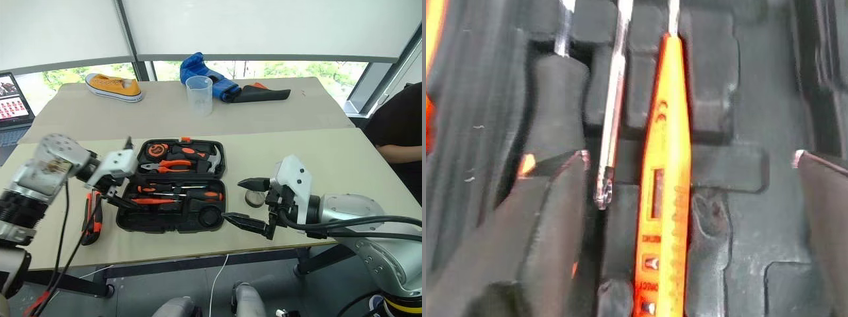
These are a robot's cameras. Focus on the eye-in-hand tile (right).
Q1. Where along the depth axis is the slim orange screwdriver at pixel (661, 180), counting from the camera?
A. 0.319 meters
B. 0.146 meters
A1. B. 0.146 meters

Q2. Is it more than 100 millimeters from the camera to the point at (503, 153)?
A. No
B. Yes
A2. B. Yes

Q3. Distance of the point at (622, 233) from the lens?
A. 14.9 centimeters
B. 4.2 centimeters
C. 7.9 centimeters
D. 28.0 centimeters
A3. A. 14.9 centimeters

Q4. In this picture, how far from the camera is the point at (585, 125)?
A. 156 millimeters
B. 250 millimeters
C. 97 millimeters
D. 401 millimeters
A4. A. 156 millimeters

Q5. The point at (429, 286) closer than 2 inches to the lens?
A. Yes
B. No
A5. B. No

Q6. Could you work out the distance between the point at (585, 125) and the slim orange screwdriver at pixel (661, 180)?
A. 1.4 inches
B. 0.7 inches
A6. A. 1.4 inches

